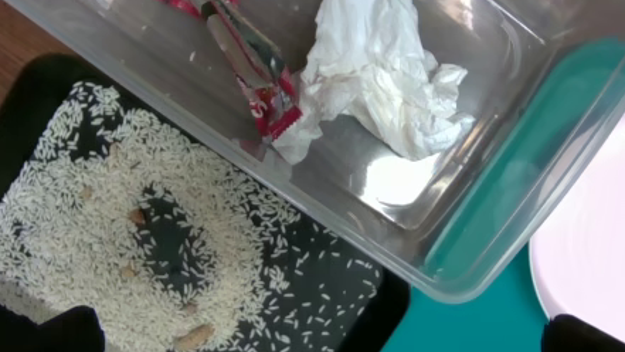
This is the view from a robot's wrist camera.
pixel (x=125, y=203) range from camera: 12in
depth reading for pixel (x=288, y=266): 13in
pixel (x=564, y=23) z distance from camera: 12in
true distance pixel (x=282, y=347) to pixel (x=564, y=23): 11in
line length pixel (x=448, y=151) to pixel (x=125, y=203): 9in
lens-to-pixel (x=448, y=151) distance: 12in
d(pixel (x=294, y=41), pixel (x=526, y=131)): 6in
